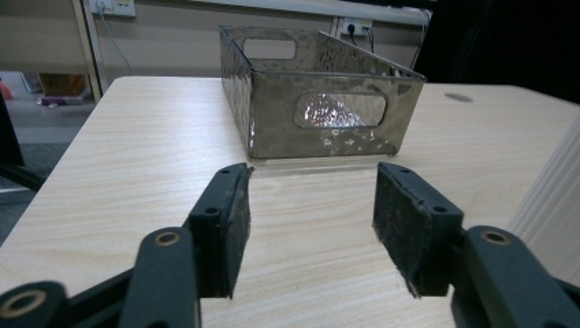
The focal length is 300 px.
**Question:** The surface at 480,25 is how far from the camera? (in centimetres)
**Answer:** Around 123.8 centimetres.

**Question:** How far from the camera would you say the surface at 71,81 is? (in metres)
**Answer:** Around 1.842 metres.

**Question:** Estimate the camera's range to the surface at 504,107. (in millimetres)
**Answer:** Around 516 millimetres.

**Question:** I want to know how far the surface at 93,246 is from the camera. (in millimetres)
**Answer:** Around 166 millimetres.

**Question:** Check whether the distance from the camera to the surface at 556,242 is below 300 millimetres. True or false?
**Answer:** True.

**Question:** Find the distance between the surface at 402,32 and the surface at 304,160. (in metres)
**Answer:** Around 1.757 metres.

